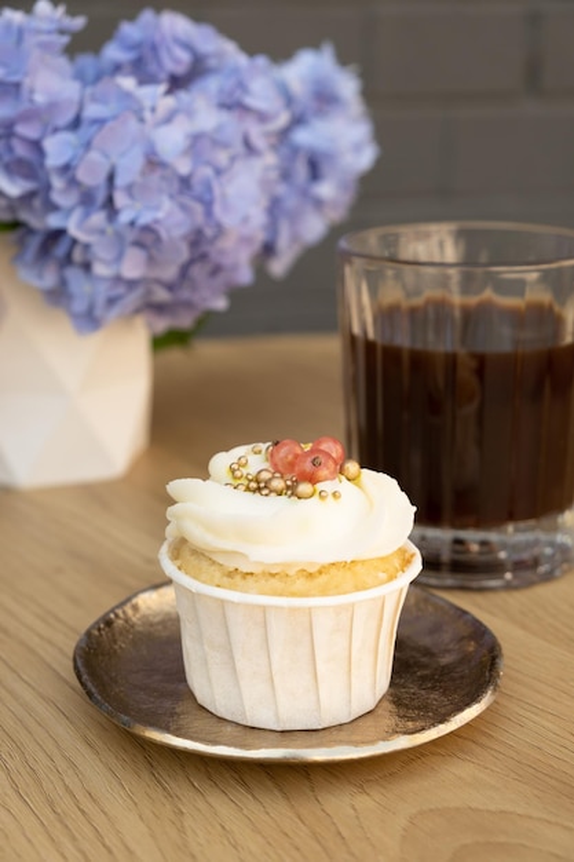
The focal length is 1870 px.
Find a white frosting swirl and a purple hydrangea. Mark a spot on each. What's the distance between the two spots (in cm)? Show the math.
White frosting swirl: pixel (288, 518), depth ≈ 49.7 cm
Purple hydrangea: pixel (317, 153), depth ≈ 75.0 cm
Difference in the image plane ≈ 13.5 cm
Depth difference = 75.0 − 49.7 = 25.3 cm
Total distance = √(difference in the image plane² + depth difference²) = √(13.5² + 25.3²) = 28.7 cm
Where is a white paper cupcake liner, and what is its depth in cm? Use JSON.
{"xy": [289, 652], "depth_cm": 50.5}
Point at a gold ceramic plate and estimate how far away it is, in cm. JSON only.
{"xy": [401, 720], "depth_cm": 50.7}
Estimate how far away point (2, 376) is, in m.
0.709
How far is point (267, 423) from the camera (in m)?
0.790
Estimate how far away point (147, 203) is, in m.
0.653
